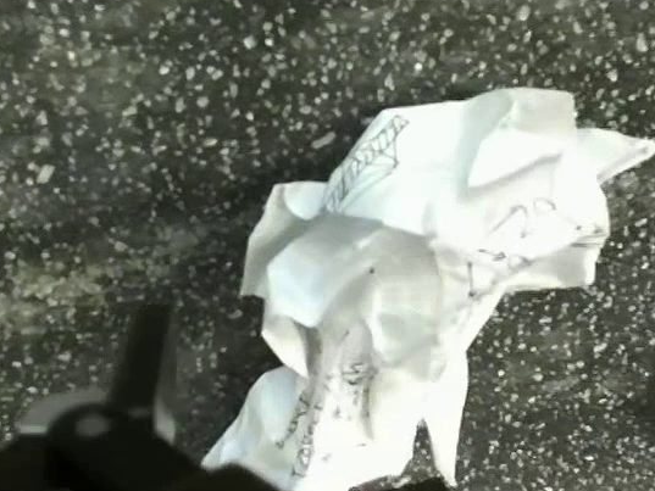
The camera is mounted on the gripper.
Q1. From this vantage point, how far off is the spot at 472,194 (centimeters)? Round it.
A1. 20 cm.

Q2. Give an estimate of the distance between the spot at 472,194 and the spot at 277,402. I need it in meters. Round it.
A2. 0.08 m.

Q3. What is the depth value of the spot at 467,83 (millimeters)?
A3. 239 mm.

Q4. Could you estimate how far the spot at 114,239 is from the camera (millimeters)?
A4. 238 mm.

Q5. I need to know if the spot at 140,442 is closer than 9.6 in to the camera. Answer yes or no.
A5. Yes.

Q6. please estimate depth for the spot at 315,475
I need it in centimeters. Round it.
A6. 23 cm.

